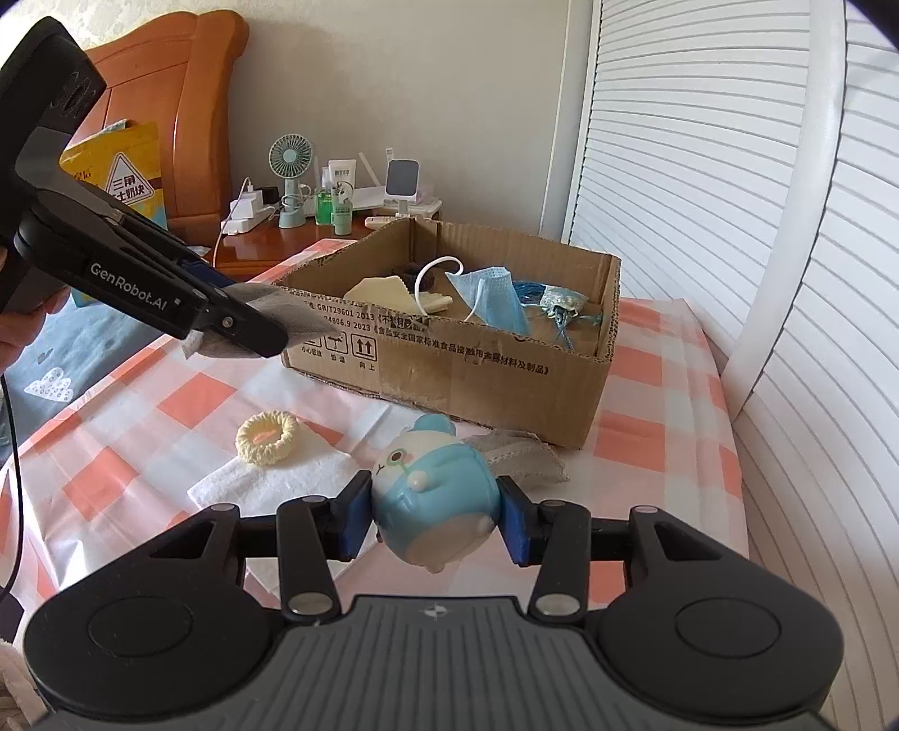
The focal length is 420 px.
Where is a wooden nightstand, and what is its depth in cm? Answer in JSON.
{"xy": [270, 247], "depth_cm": 74.0}
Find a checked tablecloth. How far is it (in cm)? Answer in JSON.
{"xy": [141, 428], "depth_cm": 27.8}
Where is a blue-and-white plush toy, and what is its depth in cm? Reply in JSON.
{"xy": [436, 501], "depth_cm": 11.5}
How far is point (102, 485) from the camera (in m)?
0.23
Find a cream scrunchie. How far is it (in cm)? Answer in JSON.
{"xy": [266, 438], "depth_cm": 26.4}
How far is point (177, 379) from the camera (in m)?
0.33
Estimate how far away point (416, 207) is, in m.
0.86
